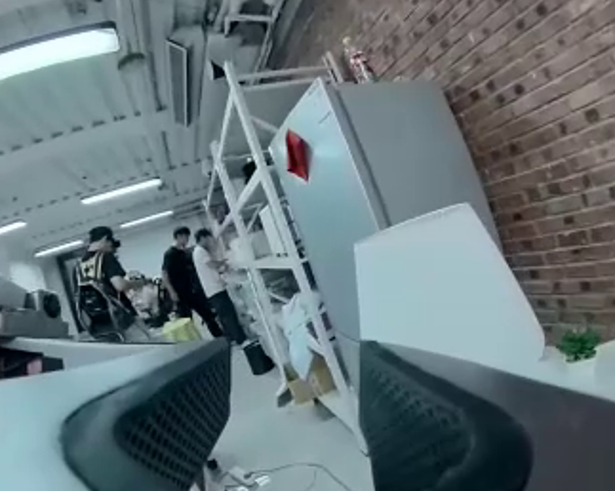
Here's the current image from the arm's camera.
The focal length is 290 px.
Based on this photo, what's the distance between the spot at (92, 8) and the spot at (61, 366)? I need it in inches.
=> 90.8 in
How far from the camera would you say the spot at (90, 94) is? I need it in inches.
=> 80.2 in
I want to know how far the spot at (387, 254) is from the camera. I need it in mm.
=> 327 mm
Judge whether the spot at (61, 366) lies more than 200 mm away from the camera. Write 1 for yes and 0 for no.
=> 0
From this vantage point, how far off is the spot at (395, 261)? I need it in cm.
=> 31.9 cm
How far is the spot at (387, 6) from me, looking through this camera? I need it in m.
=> 1.026 m
